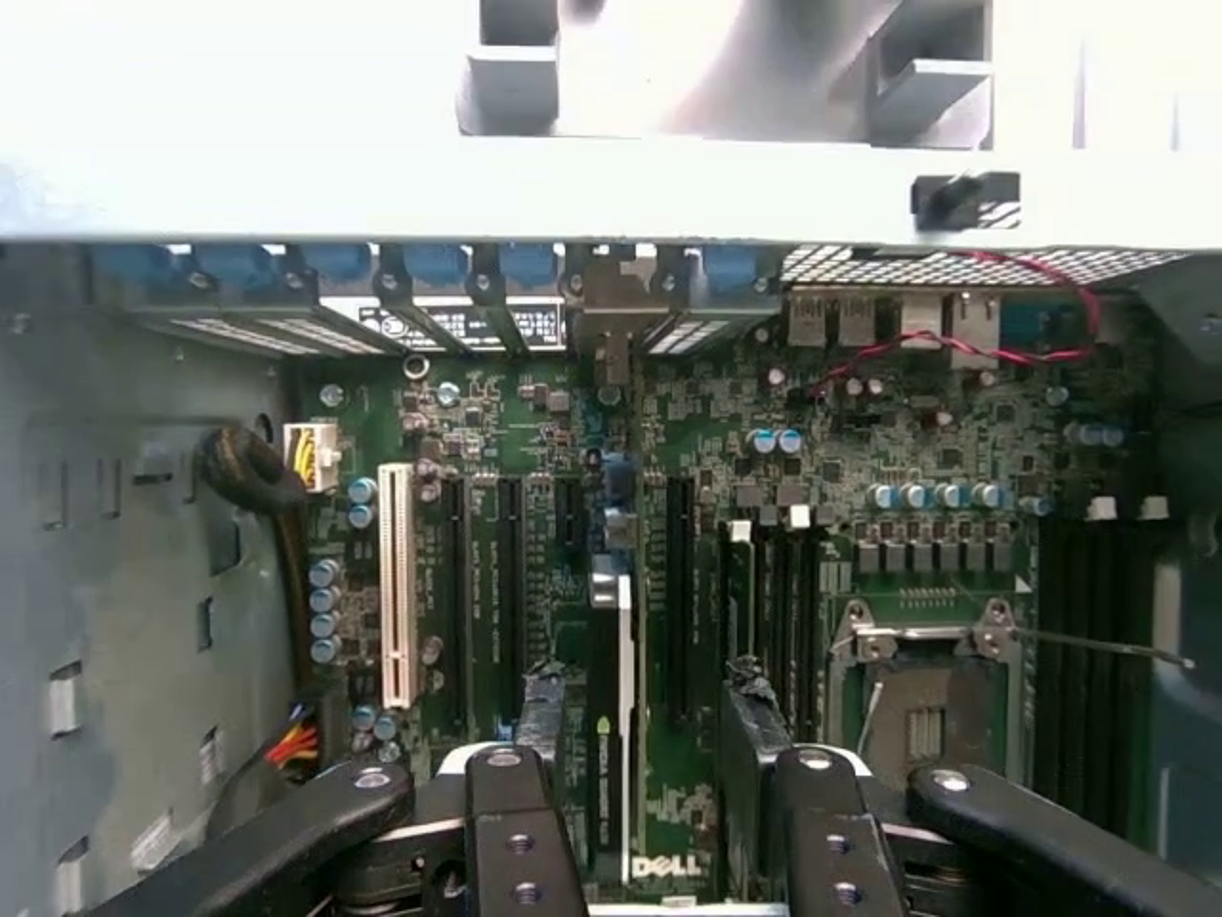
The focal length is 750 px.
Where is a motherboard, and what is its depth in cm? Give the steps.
Position in the image: (795, 511)
Endpoints: (313, 631), (1038, 571)
Span in pixels = sqrt((1038 - 313)**2 + (631 - 571)**2) = 727 px
True span ~ 27.1 cm
Distance = focal length * true span / span in pixels = 750 * 27.1 / 727 = 28.0 cm
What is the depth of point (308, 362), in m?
0.268
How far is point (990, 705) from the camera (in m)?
0.287
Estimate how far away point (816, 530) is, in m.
0.268
